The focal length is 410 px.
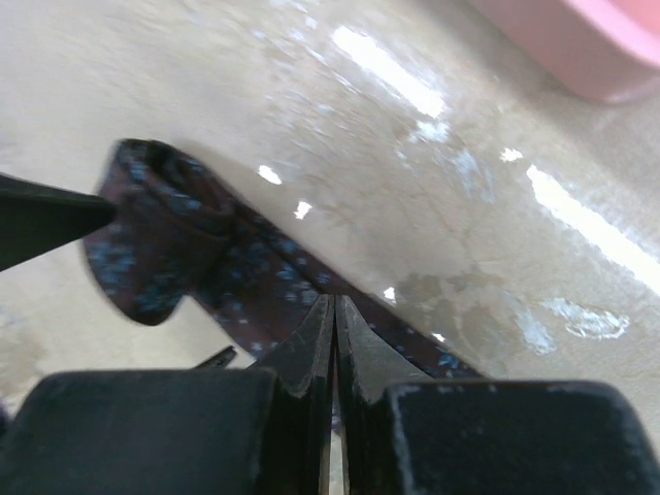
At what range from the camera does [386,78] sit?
7.03 inches

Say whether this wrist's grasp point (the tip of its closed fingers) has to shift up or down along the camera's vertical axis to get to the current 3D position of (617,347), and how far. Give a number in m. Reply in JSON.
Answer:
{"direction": "down", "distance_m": 0.020}

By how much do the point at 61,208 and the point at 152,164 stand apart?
0.049 m

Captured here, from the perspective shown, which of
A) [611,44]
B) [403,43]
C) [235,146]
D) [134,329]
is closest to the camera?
[611,44]

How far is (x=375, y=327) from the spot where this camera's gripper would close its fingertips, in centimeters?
4.9

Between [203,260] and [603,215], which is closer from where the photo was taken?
[603,215]

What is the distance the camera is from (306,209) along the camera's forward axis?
0.660 ft

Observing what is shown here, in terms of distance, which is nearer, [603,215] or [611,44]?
[611,44]

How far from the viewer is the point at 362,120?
185 millimetres

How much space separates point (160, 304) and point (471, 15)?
181 mm

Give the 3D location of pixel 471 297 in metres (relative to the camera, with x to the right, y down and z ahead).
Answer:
(0.059, 0.019, 0.180)

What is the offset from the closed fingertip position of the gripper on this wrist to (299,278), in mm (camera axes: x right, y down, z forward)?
(-18, -6, 50)

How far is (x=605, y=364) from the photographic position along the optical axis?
166mm

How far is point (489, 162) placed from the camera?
169 millimetres

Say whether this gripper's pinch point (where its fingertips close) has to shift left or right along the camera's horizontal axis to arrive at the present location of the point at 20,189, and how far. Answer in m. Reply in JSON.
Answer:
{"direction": "left", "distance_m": 0.102}

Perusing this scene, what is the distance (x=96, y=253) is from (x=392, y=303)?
0.137 m

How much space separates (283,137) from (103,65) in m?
0.124

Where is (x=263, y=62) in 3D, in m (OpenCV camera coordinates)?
(-0.037, -0.094, 0.197)

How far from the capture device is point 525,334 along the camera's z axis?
0.175 m

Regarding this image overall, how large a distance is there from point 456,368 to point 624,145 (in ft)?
0.369

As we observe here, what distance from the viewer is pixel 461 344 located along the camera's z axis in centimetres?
18.5

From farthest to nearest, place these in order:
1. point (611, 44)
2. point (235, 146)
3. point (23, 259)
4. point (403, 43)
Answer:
point (235, 146), point (403, 43), point (23, 259), point (611, 44)

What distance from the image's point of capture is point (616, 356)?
0.537 ft

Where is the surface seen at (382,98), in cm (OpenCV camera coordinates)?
(2.0, -6.9, 18.1)

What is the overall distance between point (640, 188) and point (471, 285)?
2.89 inches

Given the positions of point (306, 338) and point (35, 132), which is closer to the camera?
point (306, 338)

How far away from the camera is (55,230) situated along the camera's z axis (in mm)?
153
